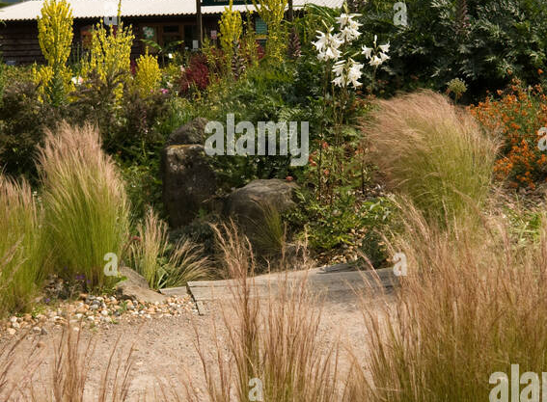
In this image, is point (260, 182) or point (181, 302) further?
point (260, 182)

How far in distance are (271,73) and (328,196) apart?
2484 mm

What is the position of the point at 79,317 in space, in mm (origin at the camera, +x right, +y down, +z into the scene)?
(-1198, 719, 5152)

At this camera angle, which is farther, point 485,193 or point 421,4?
point 421,4

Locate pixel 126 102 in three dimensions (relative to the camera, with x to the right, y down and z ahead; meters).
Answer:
(-1.82, -1.22, 10.32)

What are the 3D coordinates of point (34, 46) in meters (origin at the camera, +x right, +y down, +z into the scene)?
(-9.76, -6.30, 33.79)

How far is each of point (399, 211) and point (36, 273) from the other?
2874mm

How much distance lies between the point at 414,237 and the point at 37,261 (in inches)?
128

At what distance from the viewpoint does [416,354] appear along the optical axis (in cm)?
221

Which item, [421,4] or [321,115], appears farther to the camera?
[421,4]

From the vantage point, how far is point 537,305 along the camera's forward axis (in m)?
2.21

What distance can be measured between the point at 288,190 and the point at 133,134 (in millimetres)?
3249

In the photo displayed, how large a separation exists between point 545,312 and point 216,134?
6668mm

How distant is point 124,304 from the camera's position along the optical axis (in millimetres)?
5585

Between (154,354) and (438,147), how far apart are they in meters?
3.12

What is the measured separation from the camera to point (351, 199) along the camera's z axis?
734 cm

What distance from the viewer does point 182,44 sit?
2273 cm

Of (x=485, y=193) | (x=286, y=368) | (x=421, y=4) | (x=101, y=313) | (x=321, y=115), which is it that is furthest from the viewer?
(x=421, y=4)

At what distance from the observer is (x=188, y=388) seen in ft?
6.76

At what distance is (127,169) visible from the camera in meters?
9.58

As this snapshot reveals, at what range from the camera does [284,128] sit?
844 centimetres

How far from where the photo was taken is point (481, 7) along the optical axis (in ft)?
32.8

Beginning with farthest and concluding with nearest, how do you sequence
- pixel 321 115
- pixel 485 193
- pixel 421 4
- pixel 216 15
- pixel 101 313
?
pixel 216 15
pixel 421 4
pixel 321 115
pixel 485 193
pixel 101 313
